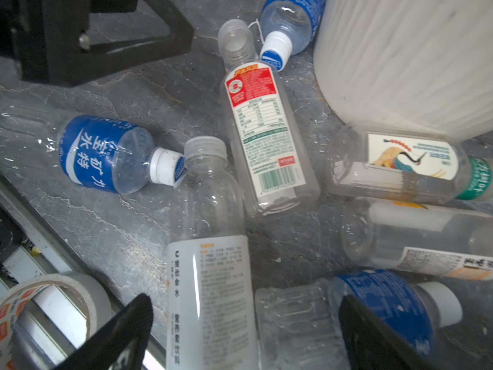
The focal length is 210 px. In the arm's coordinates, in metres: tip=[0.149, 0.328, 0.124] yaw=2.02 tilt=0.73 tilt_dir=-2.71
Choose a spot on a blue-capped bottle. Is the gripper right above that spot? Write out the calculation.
Blue-capped bottle: at (106, 154)
Where the gripper would land: (243, 281)
Offset right in the picture ≈ -0.110 m
Offset up in the picture ≈ 0.091 m
Picture right, in the arm's axes = (cos(yaw), sin(yaw)) = (cos(2.02), sin(2.02)) = (-0.434, 0.901)
Picture up, in the arm's axes = (-sin(yaw), cos(yaw)) = (-0.901, -0.434)
Move = offset right * picture right + offset up * picture up = -0.110 * (-0.434, 0.901) + 0.091 * (-0.901, -0.434) = (-0.034, -0.139) m
Target = tip + move = (0.149, 0.328) + (-0.034, -0.139) = (0.115, 0.189) m
Distance to move = sqrt((-0.034)^2 + (-0.139)^2) = 0.143 m
Lined up (within 0.02 m)? 0.143 >= 0.02, so no
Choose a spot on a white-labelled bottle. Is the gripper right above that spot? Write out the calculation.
White-labelled bottle: at (211, 321)
Where the gripper would land: (243, 281)
Offset right in the picture ≈ -0.020 m
Offset up in the picture ≈ -0.021 m
Picture right, in the arm's axes = (cos(yaw), sin(yaw)) = (cos(2.02), sin(2.02)) = (-0.434, 0.901)
Picture up, in the arm's axes = (-sin(yaw), cos(yaw)) = (-0.901, -0.434)
Move = offset right * picture right + offset up * picture up = -0.020 * (-0.434, 0.901) + (-0.021) * (-0.901, -0.434) = (0.028, -0.009) m
Target = tip + move = (0.149, 0.328) + (0.028, -0.009) = (0.177, 0.319) m
Distance to move = sqrt(0.028^2 + (-0.009)^2) = 0.029 m
Lined up (within 0.02 m)? 0.029 >= 0.02, so no
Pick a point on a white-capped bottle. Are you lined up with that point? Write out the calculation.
White-capped bottle: at (273, 166)
Where the gripper would land: (243, 281)
Offset right in the picture ≈ 0.023 m
Offset up in the picture ≈ 0.078 m
Picture right, in the arm's axes = (cos(yaw), sin(yaw)) = (cos(2.02), sin(2.02)) = (-0.434, 0.901)
Picture up, in the arm's axes = (-sin(yaw), cos(yaw)) = (-0.901, -0.434)
Move = offset right * picture right + offset up * picture up = 0.023 * (-0.434, 0.901) + 0.078 * (-0.901, -0.434) = (-0.080, -0.013) m
Target = tip + move = (0.149, 0.328) + (-0.080, -0.013) = (0.069, 0.315) m
Distance to move = sqrt((-0.080)^2 + (-0.013)^2) = 0.081 m
Lined up (within 0.02 m)? 0.081 >= 0.02, so no
